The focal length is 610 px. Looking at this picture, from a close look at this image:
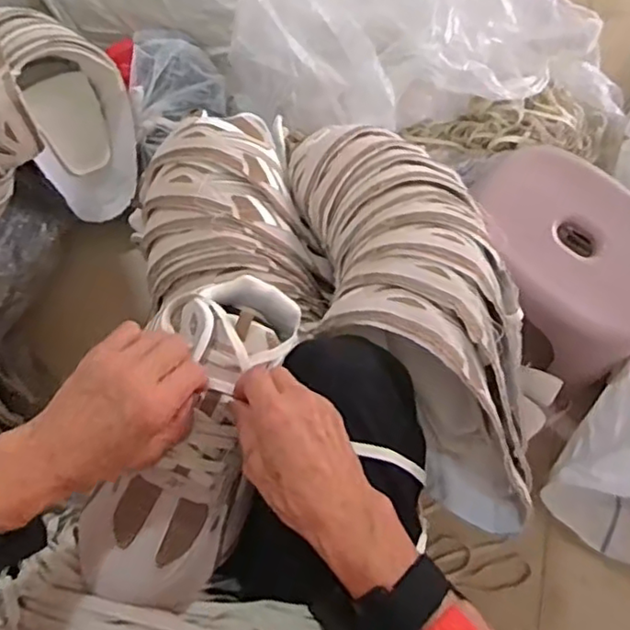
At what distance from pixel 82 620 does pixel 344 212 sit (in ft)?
1.341

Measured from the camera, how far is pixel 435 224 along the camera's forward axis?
56.1cm

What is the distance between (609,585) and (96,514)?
706mm

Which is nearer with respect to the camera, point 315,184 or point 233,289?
point 233,289

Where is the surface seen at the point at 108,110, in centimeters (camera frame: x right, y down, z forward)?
(-30.0, -29.8, 85.5)

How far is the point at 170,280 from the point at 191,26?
1.644ft

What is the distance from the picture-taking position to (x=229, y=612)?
456 mm

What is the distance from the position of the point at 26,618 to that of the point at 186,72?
698mm

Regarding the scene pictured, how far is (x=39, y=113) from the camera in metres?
0.831

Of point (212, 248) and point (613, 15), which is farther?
point (613, 15)

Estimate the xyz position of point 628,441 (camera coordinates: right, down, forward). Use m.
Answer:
(0.363, 0.143, 0.727)

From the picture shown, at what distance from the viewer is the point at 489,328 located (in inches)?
20.35

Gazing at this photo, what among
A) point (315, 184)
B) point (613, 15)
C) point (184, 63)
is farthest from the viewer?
point (613, 15)

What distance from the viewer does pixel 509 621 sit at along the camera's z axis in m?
0.837

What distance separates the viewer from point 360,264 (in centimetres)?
56.6

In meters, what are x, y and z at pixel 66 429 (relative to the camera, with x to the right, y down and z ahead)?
(-0.150, 0.067, 0.379)

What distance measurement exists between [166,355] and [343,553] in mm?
166

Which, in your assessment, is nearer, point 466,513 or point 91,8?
point 466,513

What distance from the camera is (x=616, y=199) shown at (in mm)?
744

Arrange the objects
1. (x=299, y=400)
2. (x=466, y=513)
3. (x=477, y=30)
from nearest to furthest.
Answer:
1. (x=299, y=400)
2. (x=466, y=513)
3. (x=477, y=30)

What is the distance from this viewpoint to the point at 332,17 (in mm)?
757

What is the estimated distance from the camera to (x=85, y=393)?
0.390 metres

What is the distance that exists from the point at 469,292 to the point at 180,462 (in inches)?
10.40
